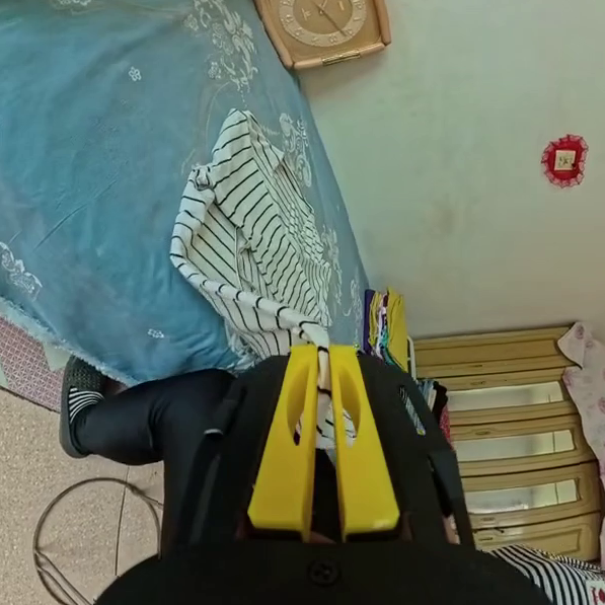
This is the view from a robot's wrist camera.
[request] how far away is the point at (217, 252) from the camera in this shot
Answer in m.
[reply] Looks like 0.445 m.
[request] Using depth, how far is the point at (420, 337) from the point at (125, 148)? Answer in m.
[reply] They're about 2.529 m apart.
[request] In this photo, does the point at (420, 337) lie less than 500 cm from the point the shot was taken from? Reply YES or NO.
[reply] YES
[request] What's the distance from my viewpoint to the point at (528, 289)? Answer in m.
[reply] The depth is 1.696 m.
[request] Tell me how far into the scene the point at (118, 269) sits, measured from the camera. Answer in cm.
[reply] 29.4 cm or so.
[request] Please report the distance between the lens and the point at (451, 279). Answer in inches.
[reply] It's 70.3 in away.
